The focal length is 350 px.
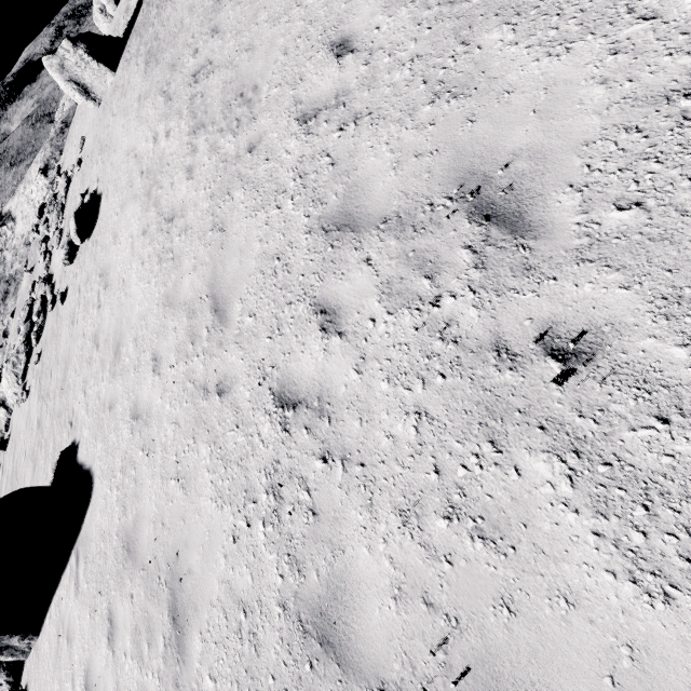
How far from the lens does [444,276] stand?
322cm

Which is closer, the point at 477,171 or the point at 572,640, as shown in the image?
the point at 572,640

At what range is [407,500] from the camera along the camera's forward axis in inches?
115

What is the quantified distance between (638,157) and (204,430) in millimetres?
5448

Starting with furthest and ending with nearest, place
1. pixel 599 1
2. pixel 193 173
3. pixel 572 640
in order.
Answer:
pixel 193 173 > pixel 599 1 > pixel 572 640

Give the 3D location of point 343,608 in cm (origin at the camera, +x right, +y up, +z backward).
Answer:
(-1, -230, -302)

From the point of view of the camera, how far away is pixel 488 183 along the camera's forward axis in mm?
3189

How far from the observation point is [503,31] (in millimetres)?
3492

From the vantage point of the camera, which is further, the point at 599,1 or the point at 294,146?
the point at 294,146

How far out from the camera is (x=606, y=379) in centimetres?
234

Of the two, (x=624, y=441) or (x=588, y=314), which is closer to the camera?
(x=624, y=441)

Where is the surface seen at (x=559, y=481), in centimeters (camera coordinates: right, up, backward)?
(146, -92, -236)

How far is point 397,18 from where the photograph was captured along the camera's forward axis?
176 inches

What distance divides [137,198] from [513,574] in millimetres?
11302

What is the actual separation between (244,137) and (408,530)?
6697 mm

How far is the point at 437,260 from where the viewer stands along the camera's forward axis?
330 centimetres

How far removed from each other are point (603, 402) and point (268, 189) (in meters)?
5.04

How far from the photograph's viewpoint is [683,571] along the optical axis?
1938 mm

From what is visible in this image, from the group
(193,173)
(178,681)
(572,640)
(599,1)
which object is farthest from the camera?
(193,173)

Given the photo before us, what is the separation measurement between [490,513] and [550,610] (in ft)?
2.04

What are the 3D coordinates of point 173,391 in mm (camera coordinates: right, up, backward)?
(-2858, -762, -5734)

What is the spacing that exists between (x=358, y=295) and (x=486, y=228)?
1389mm

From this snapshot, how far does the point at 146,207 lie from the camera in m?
8.77
